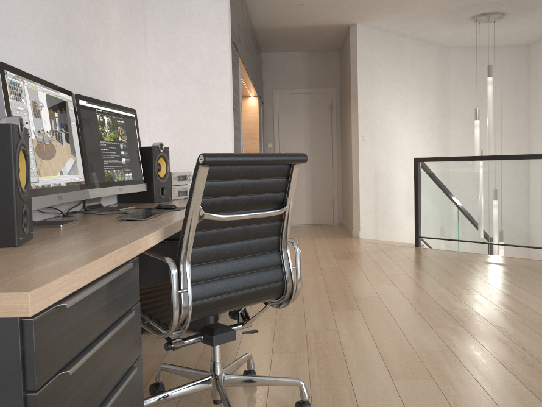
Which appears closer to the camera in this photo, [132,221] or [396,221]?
[132,221]

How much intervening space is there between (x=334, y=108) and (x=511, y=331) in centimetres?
579

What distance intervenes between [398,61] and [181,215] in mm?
5816

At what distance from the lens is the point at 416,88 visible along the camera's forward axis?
7.64 meters

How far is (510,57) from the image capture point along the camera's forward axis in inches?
322

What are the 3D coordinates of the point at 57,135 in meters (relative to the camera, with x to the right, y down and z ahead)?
(-0.81, -0.26, 2.06)

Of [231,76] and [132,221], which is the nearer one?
[132,221]

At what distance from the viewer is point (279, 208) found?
2004 mm

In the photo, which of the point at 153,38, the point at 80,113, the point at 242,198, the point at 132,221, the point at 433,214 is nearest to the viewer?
the point at 242,198

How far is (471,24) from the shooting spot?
6.82 m

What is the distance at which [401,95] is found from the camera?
740cm

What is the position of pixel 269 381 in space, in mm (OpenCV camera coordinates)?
(-5, 668, 2039)

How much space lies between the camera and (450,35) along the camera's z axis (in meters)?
7.43

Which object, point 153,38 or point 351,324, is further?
point 153,38

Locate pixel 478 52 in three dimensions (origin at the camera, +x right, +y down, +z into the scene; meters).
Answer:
(3.19, -2.33, 8.20)

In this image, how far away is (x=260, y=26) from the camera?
6.75 metres

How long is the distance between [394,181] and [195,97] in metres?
4.17

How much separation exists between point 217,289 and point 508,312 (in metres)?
2.27

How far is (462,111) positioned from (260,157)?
7.25m

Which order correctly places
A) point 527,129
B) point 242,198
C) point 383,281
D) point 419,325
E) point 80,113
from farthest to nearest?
point 527,129 → point 383,281 → point 419,325 → point 80,113 → point 242,198

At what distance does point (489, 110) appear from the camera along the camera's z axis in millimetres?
6409

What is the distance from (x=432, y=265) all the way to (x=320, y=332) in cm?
221

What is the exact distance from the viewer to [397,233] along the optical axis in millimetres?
7441
